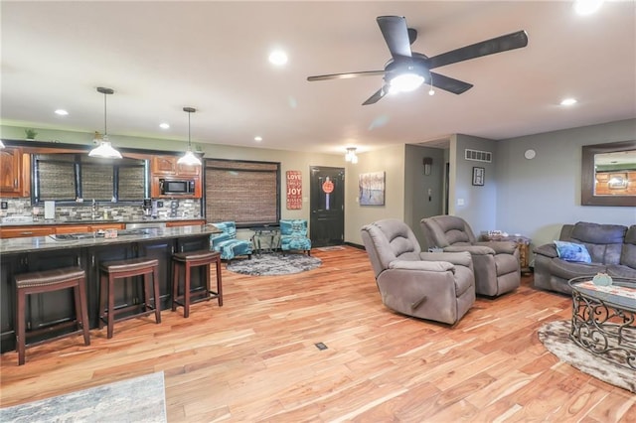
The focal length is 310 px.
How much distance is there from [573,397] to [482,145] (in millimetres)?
4627

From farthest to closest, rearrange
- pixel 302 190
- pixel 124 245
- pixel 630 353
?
pixel 302 190 → pixel 124 245 → pixel 630 353

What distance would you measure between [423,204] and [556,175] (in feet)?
7.69

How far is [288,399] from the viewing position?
2.04 meters

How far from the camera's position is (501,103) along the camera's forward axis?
3.62 m

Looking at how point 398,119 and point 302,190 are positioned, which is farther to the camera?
point 302,190

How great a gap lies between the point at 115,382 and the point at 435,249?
12.6 feet

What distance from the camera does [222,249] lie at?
5828 millimetres

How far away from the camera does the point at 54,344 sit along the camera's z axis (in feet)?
9.04

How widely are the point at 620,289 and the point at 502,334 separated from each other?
1.07 metres

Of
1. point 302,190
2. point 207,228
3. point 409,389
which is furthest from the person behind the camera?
point 302,190

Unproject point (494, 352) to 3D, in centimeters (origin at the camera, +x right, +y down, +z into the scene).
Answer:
(152, 121, 264)

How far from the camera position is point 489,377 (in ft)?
7.44

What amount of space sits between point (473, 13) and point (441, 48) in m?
0.42

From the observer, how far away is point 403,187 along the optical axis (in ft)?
21.2

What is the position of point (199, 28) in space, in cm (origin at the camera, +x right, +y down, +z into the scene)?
(-79, -122, 205)

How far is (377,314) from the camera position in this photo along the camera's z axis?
3.48m

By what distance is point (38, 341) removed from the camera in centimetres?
273

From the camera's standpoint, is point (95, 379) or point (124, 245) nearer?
point (95, 379)

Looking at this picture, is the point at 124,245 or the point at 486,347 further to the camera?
the point at 124,245

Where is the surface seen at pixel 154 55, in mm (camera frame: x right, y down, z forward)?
(-1295, -1240, 2434)

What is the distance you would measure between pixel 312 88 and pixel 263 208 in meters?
4.27

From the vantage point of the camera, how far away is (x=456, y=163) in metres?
5.33
